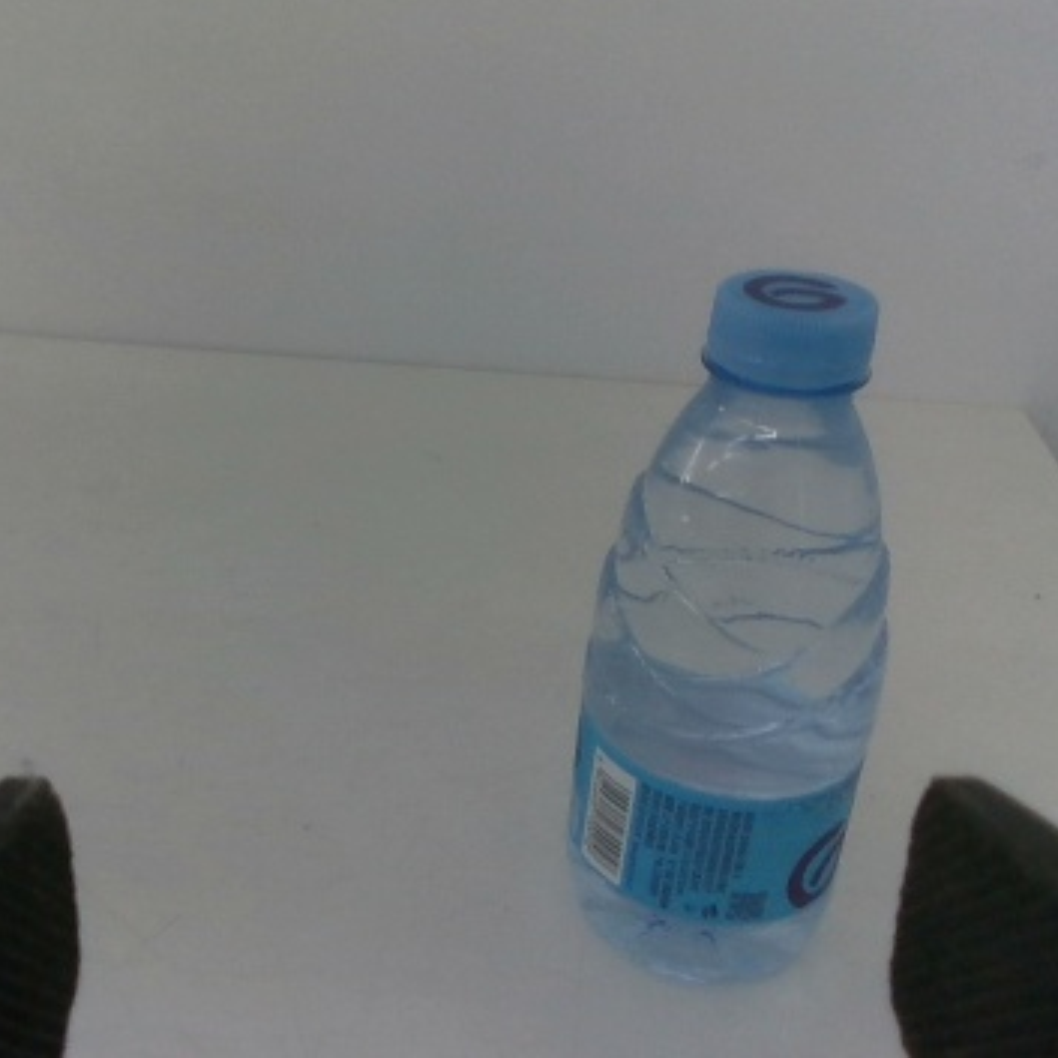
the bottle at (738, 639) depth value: 0.27 m
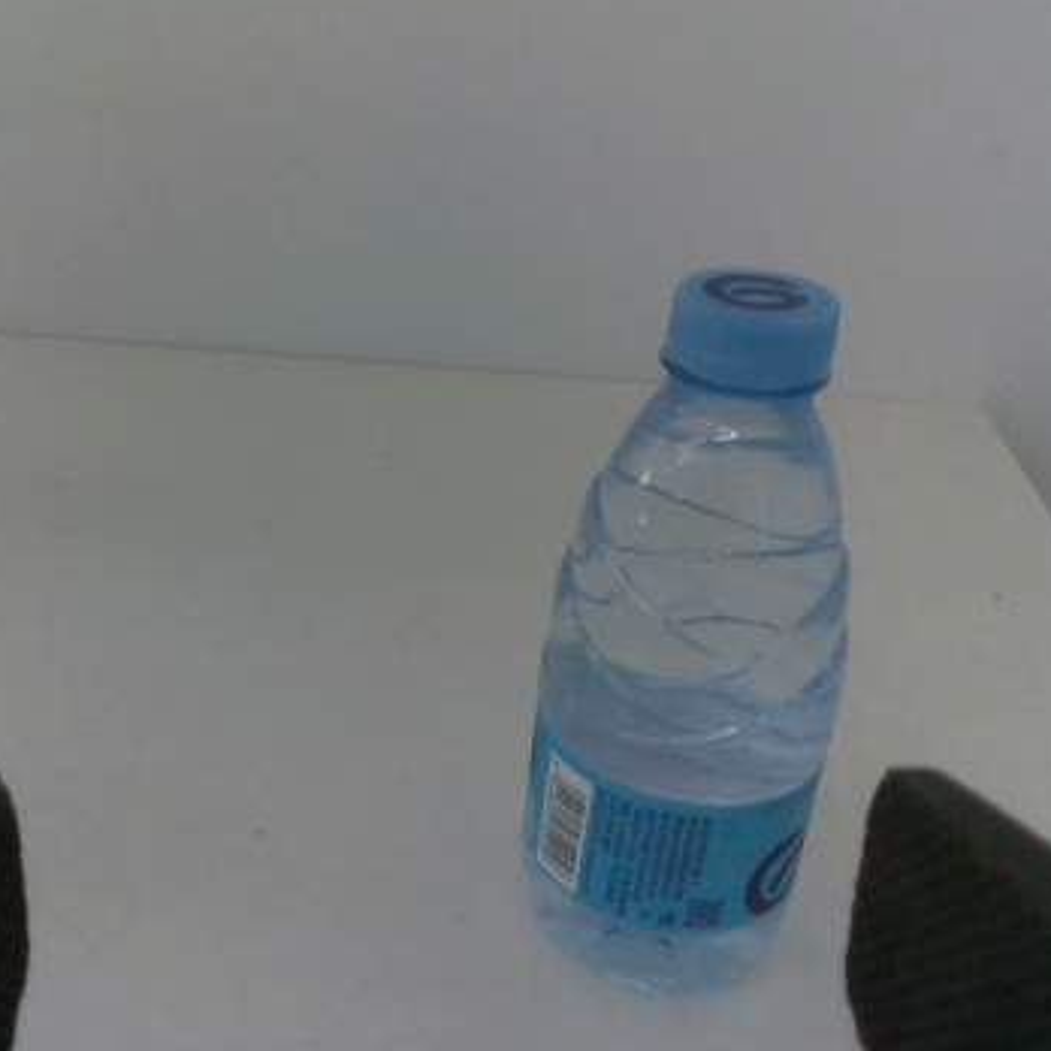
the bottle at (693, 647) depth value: 0.27 m
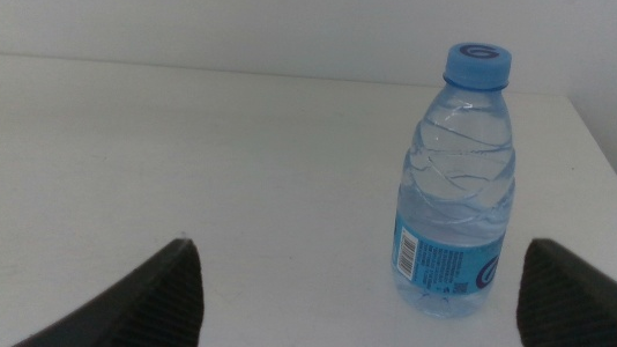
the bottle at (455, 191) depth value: 0.27 m
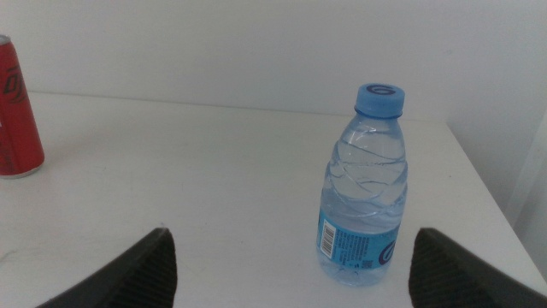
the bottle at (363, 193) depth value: 0.27 m
